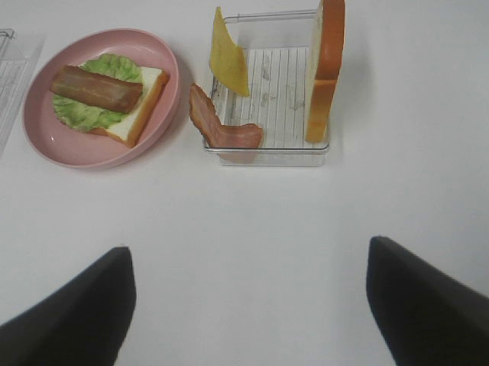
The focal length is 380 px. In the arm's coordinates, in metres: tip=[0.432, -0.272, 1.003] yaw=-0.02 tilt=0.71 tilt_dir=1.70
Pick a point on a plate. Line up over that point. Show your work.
Plate: at (69, 148)
Going straight down, the gripper lands at: (271, 292)
Error right in the picture ≈ -0.247 m
Error up in the picture ≈ 0.172 m
Picture right, in the arm's axes = (cos(yaw), sin(yaw)) = (cos(-0.02), sin(-0.02)) = (1.000, -0.020)
Picture up, in the arm's axes = (-sin(yaw), cos(yaw)) = (0.020, 1.000)
Move = error right × picture right + error up × picture up = -0.247 × (1.000, -0.020) + 0.172 × (0.020, 1.000) = (-0.244, 0.177) m
Target = tip + move = (0.432, -0.272) + (-0.244, 0.177) = (0.188, -0.095) m
Distance to move = √((-0.244)² + 0.177²) = 0.301 m
Lined up before the move (within 0.02 m)? 0.301 ≥ 0.02, so no
